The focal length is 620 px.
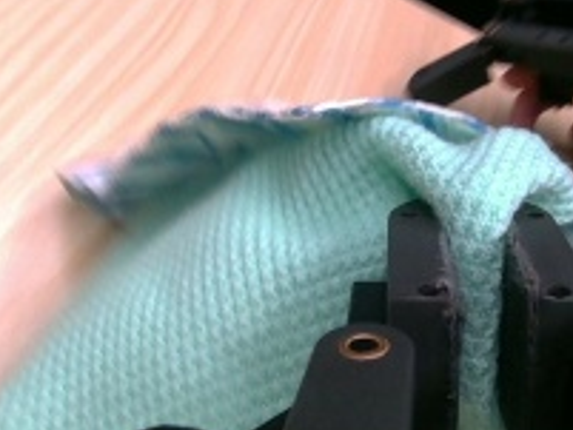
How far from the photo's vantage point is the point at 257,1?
30.3 cm

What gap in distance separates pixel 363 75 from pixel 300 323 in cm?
20.2

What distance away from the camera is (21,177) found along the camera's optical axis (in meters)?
0.203

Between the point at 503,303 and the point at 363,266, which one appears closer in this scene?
the point at 503,303

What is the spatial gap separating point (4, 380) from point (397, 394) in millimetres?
130

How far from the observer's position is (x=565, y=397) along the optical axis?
0.074 meters

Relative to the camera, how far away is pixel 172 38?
267mm

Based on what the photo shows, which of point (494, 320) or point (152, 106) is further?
point (152, 106)

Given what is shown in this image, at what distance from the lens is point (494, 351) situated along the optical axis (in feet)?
0.295

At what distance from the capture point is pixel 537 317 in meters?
0.074

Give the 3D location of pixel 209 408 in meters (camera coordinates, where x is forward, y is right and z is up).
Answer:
(0.119, -0.013, -0.036)

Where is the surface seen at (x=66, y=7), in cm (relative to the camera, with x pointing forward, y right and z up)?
(25.8, -8.2, 8.0)

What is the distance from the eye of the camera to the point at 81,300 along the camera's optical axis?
177 millimetres

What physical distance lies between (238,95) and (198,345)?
0.499 ft

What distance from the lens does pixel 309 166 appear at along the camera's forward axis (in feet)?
0.469

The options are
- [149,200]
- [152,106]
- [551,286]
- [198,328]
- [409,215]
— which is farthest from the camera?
[152,106]

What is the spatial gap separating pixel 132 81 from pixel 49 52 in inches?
1.12

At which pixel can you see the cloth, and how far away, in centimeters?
(277,297), 11.9 centimeters
